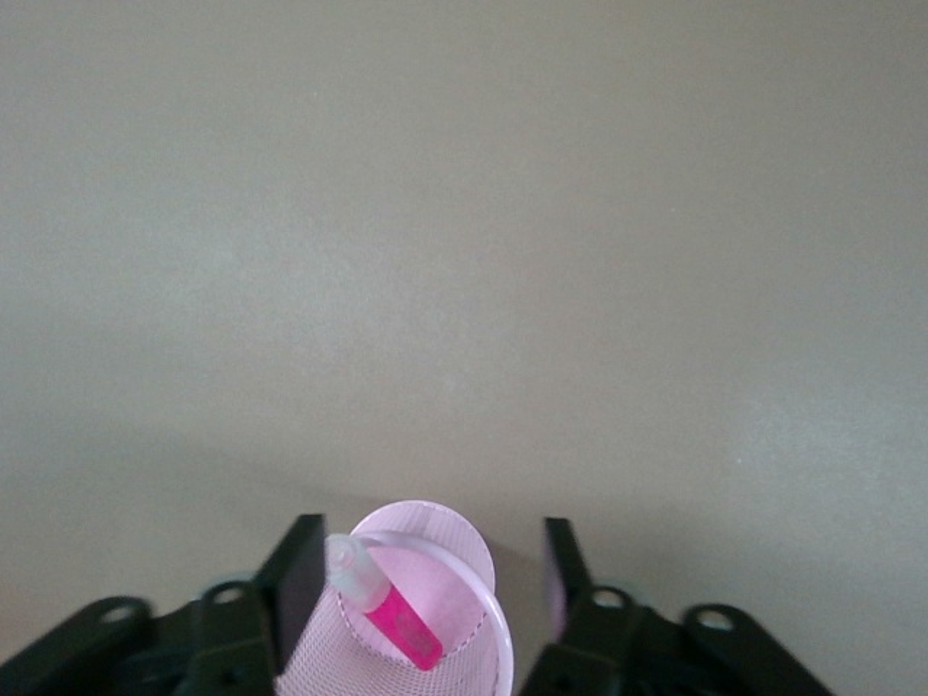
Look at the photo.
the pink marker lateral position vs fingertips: 0.03 metres left
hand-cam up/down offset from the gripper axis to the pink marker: 0.01 metres down
